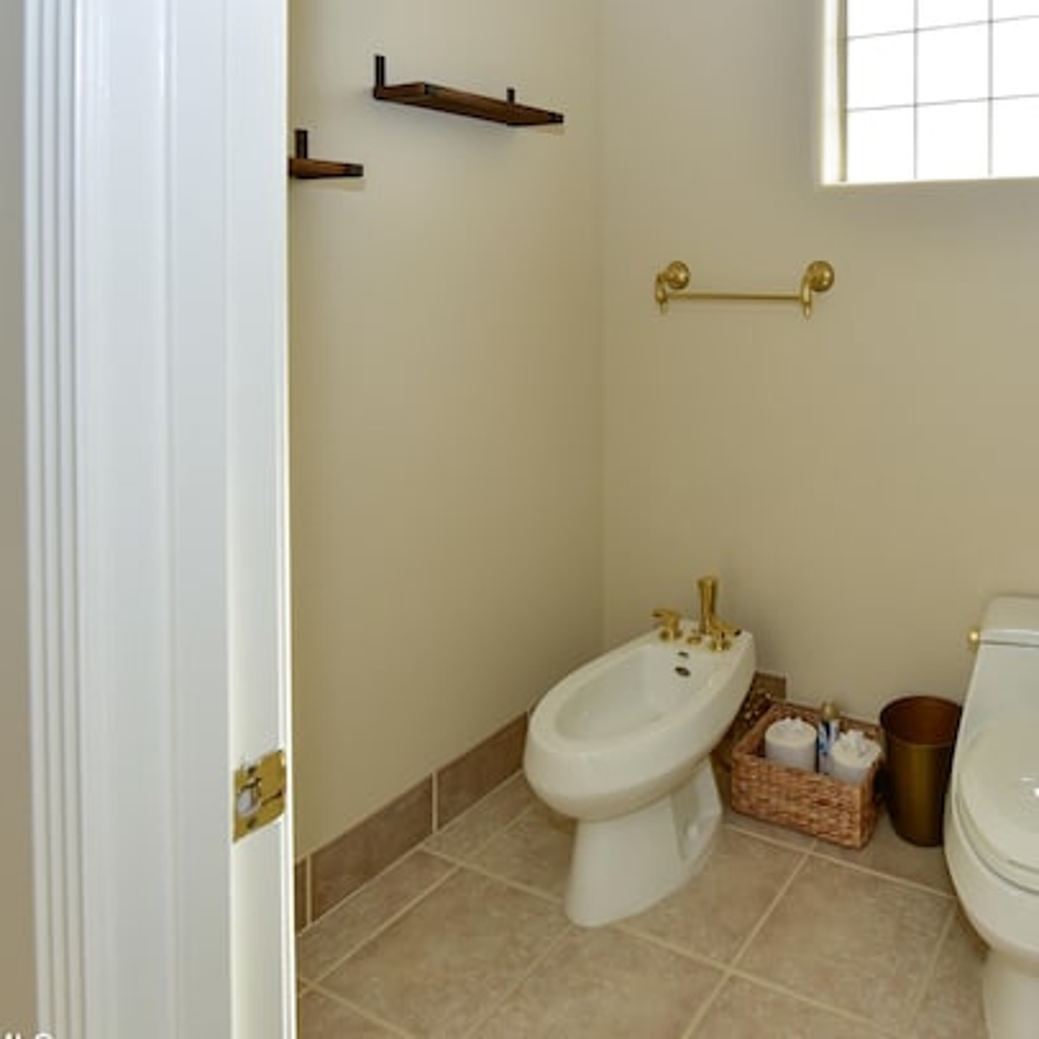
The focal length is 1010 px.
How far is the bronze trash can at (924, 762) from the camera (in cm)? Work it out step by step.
Edge pixels: (930, 695), (906, 842)
Actual size: about 35.6 cm
Size in pixels = sqrt((930 - 906)^2 + (842 - 695)^2) = 149 px
Distance from the camera = focal length * actual size / size in pixels = 1010 * 35.6 / 149 = 241.3 cm
